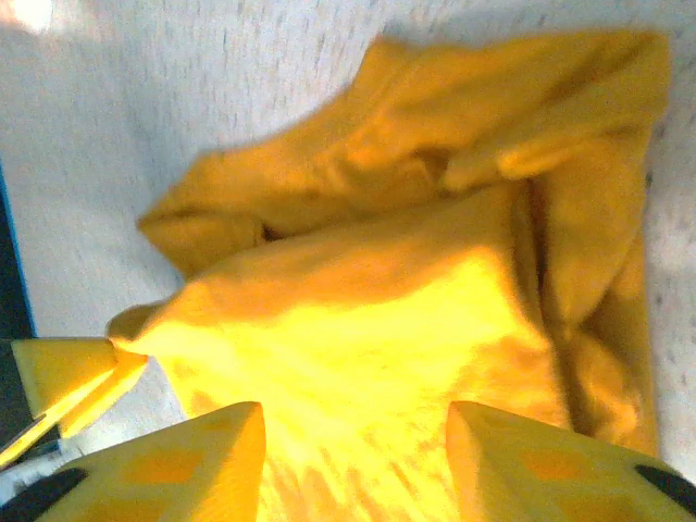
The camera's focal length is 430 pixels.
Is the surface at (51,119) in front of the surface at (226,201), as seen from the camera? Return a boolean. False
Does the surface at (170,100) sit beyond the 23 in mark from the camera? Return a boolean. False
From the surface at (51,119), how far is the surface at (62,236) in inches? 5 in
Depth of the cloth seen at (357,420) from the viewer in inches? 7 in, roughly.
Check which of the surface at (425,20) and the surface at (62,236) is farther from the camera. The surface at (62,236) lies farther out.
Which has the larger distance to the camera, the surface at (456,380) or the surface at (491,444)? The surface at (456,380), it's more distant.
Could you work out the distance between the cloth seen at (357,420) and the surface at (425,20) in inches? The distance is about 6 in.
